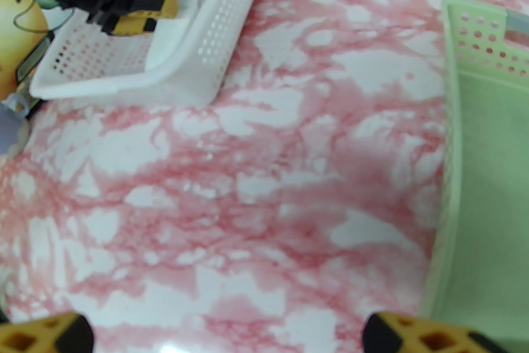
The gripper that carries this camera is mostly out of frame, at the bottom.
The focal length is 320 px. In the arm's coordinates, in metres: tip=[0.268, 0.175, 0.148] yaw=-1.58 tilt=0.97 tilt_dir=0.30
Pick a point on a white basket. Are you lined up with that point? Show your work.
White basket: pixel (88, 65)
Where the gripper would land if lowered vertically: (312, 324)
Offset right in the picture ≈ -0.246 m
Offset up in the picture ≈ 0.311 m
Picture right, in the arm's axes = (cos(yaw), sin(yaw)) = (cos(-1.58), sin(-1.58)) = (-0.009, -1.000)
Picture up, in the arm's axes = (-sin(yaw), cos(yaw)) = (1.000, -0.009)
Move = offset right · picture right + offset up · picture up = -0.246 · (-0.009, -1.000) + 0.311 · (1.000, -0.009) = (0.313, 0.243) m
New position = tip + move = (0.268, 0.175) + (0.313, 0.243) = (0.581, 0.418) m
Length of the move = √(0.313² + 0.243²) = 0.396 m
Lined up (within 0.02 m)? 0.396 ≥ 0.02, so no
